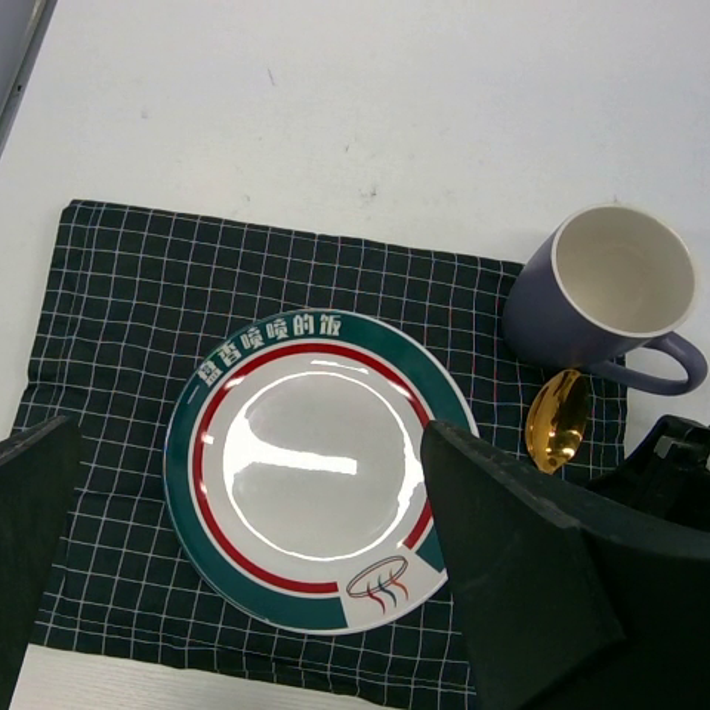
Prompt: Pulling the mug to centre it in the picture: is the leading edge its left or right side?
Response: left

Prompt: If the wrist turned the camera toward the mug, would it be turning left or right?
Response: right

